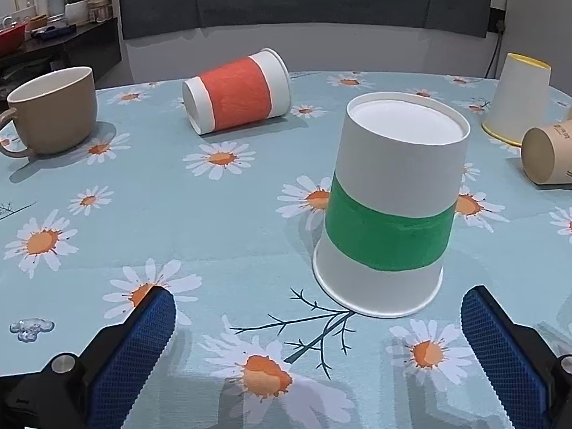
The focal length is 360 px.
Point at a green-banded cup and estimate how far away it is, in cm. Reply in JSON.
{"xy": [393, 212], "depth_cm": 14.0}
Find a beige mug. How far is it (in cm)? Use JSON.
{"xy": [54, 111], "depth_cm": 25.9}
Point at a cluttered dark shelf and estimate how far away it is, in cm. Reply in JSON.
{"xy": [28, 50], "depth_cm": 58.4}
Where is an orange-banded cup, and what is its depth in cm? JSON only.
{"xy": [237, 91], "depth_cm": 30.6}
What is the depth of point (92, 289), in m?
0.166
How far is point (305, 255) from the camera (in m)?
0.202
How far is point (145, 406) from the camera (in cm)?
11.7
